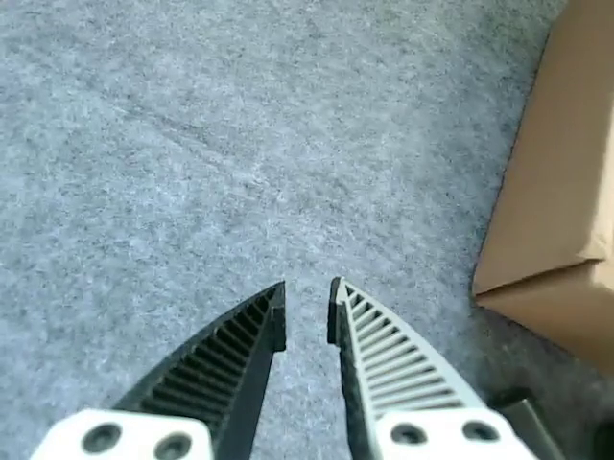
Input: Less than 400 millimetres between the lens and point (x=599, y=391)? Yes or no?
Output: Yes.
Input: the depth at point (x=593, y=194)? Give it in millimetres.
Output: The image puts point (x=593, y=194) at a depth of 134 millimetres.
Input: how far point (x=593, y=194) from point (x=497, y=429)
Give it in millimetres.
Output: The distance of point (x=593, y=194) from point (x=497, y=429) is about 93 millimetres.
